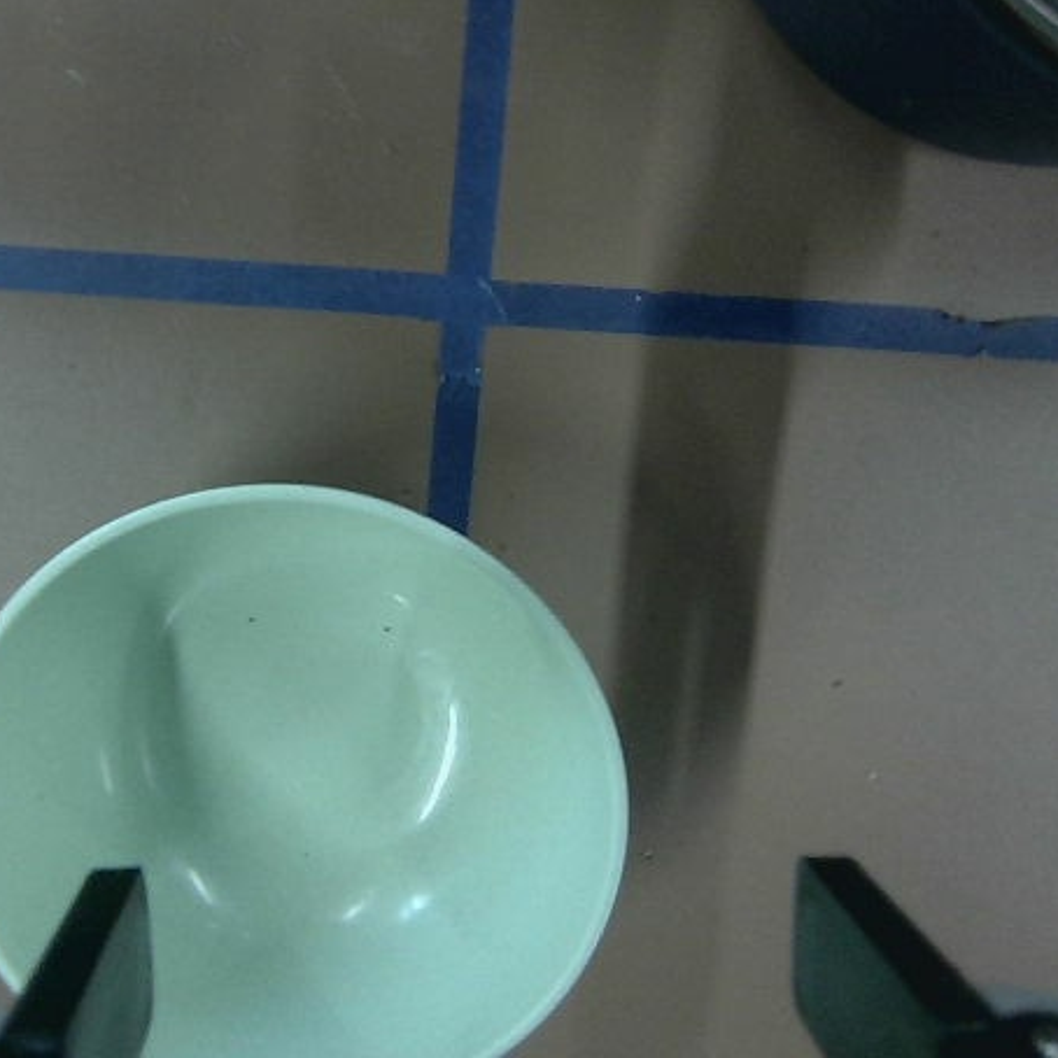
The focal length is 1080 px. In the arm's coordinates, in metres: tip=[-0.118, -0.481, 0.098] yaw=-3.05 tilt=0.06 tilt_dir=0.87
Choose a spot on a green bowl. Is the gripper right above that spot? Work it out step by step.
Green bowl: pixel (283, 697)
Where the gripper would land: (454, 685)
Gap right in the image: about -0.042 m
Gap up in the image: about -0.006 m
Image right, in the arm's axes = (cos(yaw), sin(yaw)) = (cos(-3.05), sin(-3.05)) = (-0.996, -0.091)
Image up, in the arm's axes = (-sin(yaw), cos(yaw)) = (0.091, -0.996)
Move = gap right * image right + gap up * image up = -0.042 * (-0.996, -0.091) + (-0.006) * (0.091, -0.996) = (0.041, 0.010) m
Target = tip + move = (-0.118, -0.481) + (0.041, 0.010) = (-0.077, -0.471) m
Distance to move = sqrt(0.041^2 + 0.010^2) = 0.042 m
Lined up (within 0.02 m)? 0.042 >= 0.02, so no
